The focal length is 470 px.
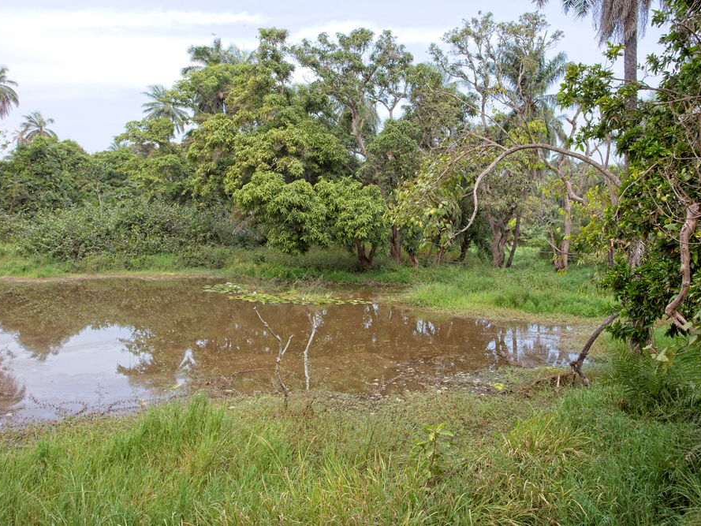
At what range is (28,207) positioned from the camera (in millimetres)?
25016

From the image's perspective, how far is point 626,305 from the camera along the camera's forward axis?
3.83m

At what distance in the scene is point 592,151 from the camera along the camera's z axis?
7.59 meters

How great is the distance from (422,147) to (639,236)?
1545 centimetres

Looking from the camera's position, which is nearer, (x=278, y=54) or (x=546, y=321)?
(x=546, y=321)

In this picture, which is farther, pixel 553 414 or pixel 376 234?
pixel 376 234

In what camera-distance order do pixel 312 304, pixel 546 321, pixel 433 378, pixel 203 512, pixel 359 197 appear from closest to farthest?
pixel 203 512 → pixel 433 378 → pixel 546 321 → pixel 312 304 → pixel 359 197

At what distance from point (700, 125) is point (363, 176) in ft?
48.7

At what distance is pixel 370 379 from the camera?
716cm

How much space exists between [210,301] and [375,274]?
6540 mm

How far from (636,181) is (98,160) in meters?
33.1

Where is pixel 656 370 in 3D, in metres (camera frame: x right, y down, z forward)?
(3.06, 1.07, 4.61)

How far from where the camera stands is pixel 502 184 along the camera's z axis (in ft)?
58.1

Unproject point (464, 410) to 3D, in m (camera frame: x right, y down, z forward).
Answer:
(1.34, 1.72, 5.44)

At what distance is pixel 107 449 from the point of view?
3940 millimetres

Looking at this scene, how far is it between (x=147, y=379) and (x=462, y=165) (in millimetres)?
5683

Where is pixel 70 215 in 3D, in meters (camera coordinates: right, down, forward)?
(-11.83, -2.01, 19.98)

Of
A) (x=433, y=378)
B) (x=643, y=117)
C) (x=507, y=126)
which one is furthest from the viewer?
(x=507, y=126)

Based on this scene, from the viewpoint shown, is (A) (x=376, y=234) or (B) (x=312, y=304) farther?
(A) (x=376, y=234)

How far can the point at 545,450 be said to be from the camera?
381 cm

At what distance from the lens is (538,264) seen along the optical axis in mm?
21082

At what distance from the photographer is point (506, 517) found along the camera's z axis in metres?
2.99

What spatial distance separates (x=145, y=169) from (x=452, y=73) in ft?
50.0
